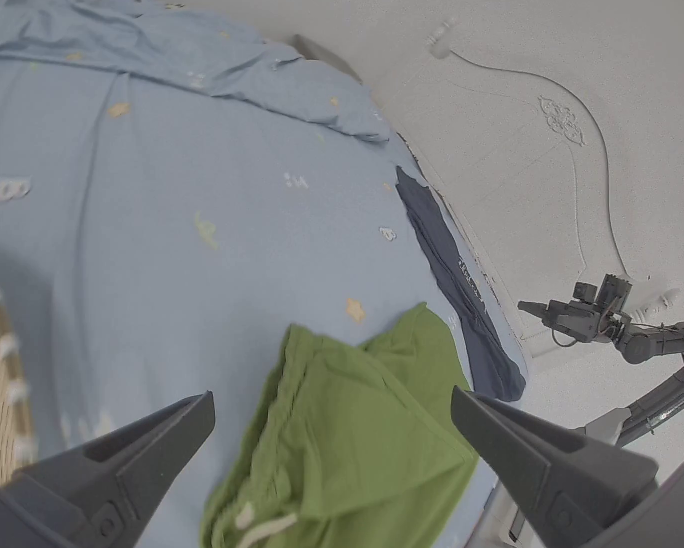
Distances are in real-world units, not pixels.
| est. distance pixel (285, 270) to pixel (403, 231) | 0.375m. |
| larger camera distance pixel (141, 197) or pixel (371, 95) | Pixel (371, 95). |
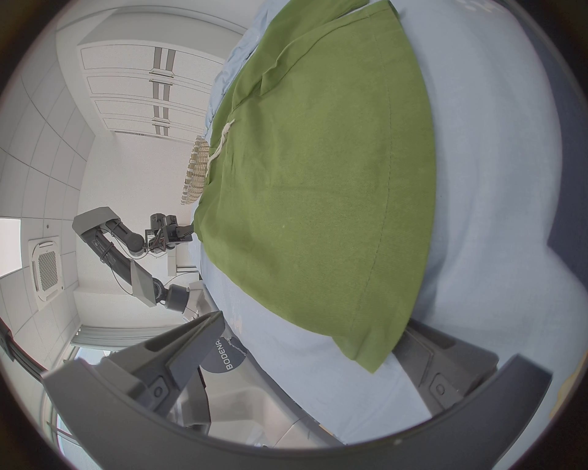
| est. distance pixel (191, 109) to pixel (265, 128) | 1.987m. |
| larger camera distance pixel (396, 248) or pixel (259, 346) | Pixel (259, 346). |
